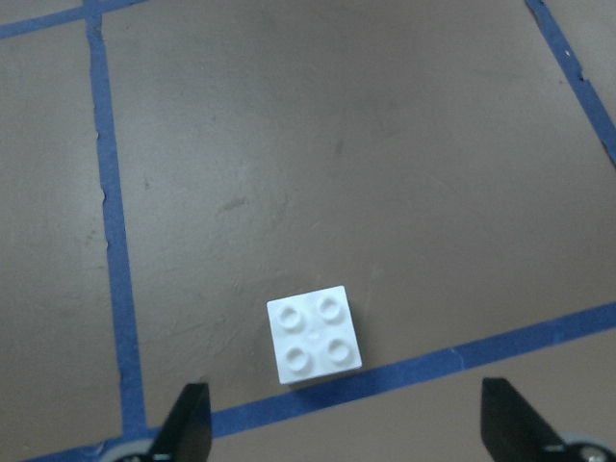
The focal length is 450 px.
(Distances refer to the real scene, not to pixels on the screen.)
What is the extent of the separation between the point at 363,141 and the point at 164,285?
113 mm

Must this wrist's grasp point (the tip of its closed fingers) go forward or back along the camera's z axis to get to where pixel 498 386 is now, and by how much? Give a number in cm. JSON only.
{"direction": "back", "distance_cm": 2.3}

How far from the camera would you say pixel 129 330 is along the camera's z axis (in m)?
0.19

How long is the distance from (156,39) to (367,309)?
188 mm

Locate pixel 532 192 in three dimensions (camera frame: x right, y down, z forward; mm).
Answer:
(100, -18, 200)

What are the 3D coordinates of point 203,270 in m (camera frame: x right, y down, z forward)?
(-0.047, 0.017, 0.196)

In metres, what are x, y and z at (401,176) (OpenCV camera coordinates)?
(0.043, -0.025, 0.207)

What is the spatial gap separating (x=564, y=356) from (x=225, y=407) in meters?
0.13

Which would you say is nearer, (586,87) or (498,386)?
(498,386)

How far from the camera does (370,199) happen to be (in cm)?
20.4

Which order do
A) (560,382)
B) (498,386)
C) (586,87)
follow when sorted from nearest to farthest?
(498,386)
(560,382)
(586,87)

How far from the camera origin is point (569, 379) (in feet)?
0.56

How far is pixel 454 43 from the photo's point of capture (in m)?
0.23

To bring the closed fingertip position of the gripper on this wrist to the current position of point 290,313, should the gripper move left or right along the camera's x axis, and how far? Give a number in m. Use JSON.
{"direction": "left", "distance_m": 0.019}

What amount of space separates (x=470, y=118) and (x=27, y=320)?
22.1cm

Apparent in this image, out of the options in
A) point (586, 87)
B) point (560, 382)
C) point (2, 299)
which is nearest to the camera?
point (560, 382)

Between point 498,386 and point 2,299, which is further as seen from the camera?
point 2,299

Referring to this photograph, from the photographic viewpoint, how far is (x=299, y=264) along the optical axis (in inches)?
7.65

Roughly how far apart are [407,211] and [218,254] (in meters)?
0.09

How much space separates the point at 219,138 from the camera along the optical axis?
22.1cm

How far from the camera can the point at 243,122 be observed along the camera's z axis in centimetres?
22.4

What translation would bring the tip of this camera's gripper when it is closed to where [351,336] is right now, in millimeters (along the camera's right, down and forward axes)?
(4, -18, 9)

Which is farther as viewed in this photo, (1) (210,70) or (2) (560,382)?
(1) (210,70)

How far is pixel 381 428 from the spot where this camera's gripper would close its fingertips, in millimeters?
23

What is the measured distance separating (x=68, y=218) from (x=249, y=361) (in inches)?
4.33

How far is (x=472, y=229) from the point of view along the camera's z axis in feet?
0.64

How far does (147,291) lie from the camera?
0.19 meters
